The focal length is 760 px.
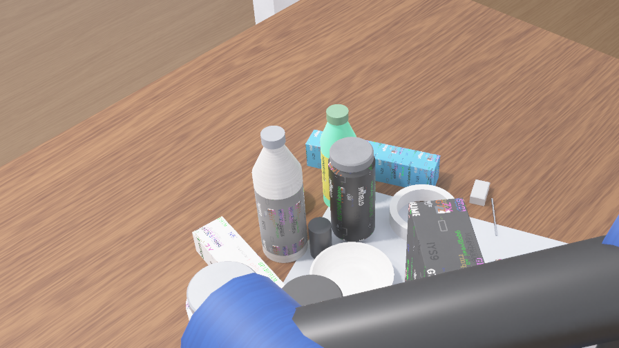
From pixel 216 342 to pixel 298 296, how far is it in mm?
275

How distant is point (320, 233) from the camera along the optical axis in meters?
1.01

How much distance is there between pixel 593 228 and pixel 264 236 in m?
0.46

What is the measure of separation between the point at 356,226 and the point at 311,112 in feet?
1.03

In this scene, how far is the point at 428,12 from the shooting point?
1505 millimetres

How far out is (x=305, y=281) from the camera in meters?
0.87

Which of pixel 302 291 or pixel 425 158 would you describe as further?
pixel 425 158

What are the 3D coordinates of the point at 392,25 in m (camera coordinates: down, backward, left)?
(-0.288, -1.479, -0.160)

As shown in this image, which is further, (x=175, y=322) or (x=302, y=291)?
(x=175, y=322)

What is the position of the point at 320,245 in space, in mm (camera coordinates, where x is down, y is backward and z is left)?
(96, -1028, -15)

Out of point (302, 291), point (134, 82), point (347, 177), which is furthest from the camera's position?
point (134, 82)

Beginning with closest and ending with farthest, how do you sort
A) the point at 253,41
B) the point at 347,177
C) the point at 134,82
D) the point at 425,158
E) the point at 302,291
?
the point at 302,291 → the point at 347,177 → the point at 425,158 → the point at 253,41 → the point at 134,82

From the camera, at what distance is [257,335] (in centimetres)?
57.1

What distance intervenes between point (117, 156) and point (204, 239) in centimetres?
28.7

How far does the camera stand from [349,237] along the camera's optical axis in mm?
1058

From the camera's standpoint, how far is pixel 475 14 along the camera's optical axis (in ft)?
4.89

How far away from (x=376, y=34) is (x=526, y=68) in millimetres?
286

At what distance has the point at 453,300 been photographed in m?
0.55

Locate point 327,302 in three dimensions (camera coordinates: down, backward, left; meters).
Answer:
(0.100, -0.594, -0.014)

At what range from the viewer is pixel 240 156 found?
1.22 m

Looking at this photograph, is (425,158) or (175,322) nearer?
(175,322)

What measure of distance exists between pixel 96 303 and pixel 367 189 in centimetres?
39.1

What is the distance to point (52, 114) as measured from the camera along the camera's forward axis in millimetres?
2734
